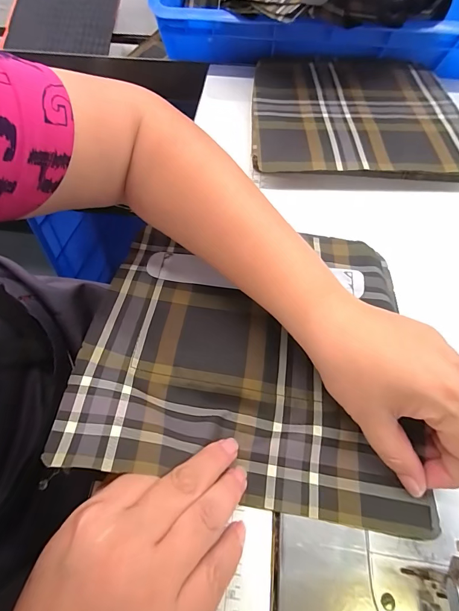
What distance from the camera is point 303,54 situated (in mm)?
464

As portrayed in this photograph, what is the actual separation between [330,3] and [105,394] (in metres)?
0.452

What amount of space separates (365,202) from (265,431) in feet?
0.889

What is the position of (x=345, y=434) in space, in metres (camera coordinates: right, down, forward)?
(0.079, 0.084, 0.261)

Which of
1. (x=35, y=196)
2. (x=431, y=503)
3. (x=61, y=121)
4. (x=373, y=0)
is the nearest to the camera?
(x=61, y=121)

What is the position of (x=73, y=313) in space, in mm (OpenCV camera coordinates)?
(-189, 5, 412)

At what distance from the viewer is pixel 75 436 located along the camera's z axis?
222mm

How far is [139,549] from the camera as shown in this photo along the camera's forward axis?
183 mm

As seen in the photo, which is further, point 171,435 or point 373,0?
point 373,0

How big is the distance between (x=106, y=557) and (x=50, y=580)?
0.088ft

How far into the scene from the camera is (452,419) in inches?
8.31

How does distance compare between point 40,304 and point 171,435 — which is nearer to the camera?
point 171,435

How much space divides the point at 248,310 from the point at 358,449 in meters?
0.125

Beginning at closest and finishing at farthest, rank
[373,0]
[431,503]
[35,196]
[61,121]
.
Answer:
[61,121] < [35,196] < [431,503] < [373,0]

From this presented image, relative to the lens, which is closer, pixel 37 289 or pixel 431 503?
pixel 431 503

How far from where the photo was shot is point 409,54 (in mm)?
453

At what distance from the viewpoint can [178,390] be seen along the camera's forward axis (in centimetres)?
26.6

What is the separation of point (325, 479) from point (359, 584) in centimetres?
5.1

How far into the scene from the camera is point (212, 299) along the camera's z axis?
0.305m

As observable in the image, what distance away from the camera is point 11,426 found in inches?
12.79

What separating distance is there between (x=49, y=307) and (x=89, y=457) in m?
0.251

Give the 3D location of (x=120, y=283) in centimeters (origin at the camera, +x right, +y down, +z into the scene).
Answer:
(-9.7, -2.3, 30.0)

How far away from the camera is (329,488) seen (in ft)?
0.825
